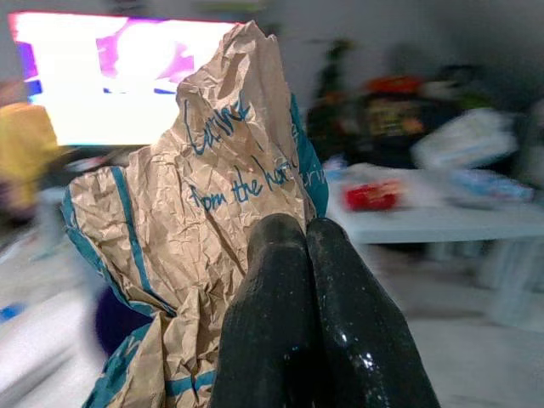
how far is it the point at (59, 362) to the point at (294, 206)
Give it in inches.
Approximately 48.3 inches

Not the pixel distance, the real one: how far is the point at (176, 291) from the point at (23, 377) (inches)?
Approximately 47.8 inches

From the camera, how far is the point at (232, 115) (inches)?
Approximately 4.5 inches

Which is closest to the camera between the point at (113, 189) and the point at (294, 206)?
The point at (294, 206)

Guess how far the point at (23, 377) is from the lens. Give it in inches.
Approximately 39.5 inches

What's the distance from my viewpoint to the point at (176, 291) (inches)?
Approximately 4.9 inches

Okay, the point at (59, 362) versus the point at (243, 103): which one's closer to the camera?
The point at (243, 103)

